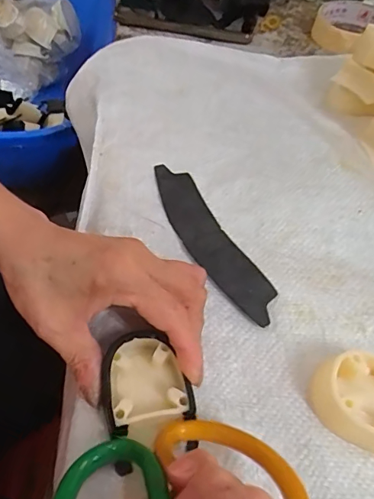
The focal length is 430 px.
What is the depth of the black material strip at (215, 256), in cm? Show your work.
Edges: (153, 168), (269, 324)
True size ≈ 14.1 cm
Apparent size = √((269 − 153)² + (324 − 168)²) = 194 px
Distance from the camera = focal length × true size / apparent size = 430 × 14.1 / 194 = 31.3 cm
